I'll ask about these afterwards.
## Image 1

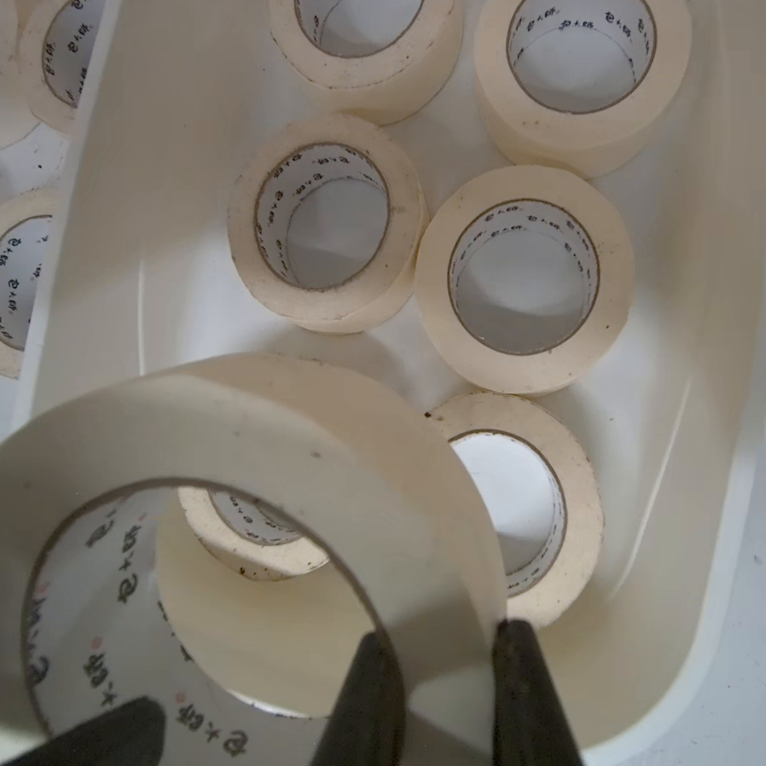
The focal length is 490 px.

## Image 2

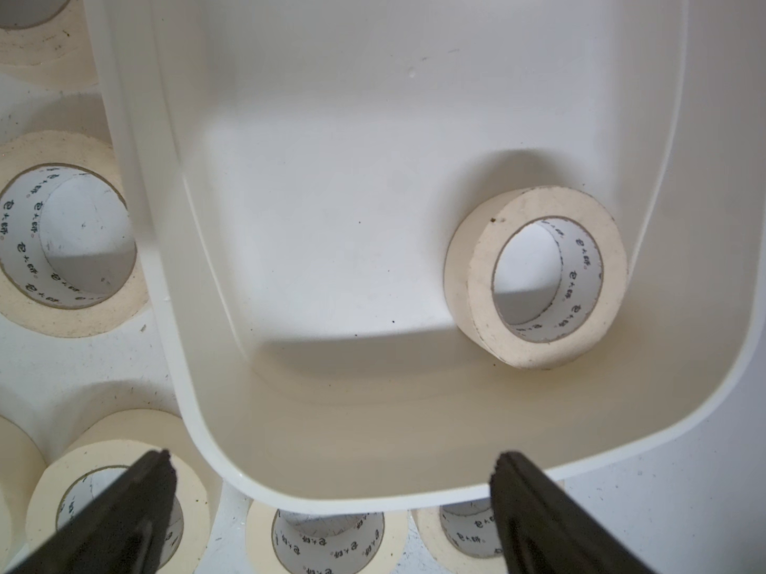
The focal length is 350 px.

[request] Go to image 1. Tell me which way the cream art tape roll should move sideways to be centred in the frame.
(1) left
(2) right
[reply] 1
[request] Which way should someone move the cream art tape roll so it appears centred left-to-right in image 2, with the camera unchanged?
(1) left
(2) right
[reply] 1
